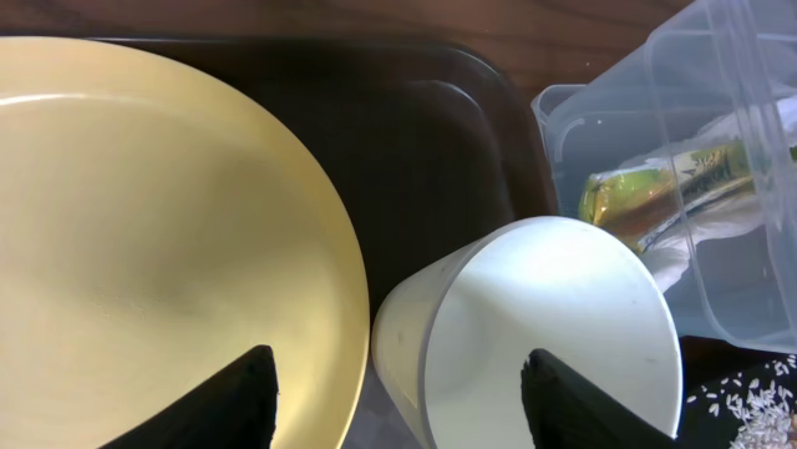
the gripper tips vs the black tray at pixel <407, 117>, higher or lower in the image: lower
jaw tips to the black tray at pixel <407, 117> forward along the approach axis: 5 in
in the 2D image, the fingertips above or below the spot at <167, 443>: above
